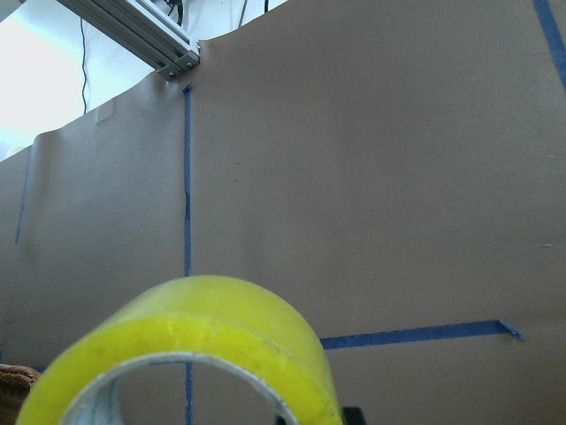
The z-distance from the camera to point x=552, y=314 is 0.282 m.
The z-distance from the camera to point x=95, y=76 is 0.915 m.
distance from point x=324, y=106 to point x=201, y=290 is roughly 0.330 m
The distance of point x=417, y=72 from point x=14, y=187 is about 0.737 m.
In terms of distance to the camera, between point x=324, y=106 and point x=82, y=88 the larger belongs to point x=82, y=88.
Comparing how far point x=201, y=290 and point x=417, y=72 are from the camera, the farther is point x=417, y=72.
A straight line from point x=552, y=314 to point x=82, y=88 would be 0.983 m long.
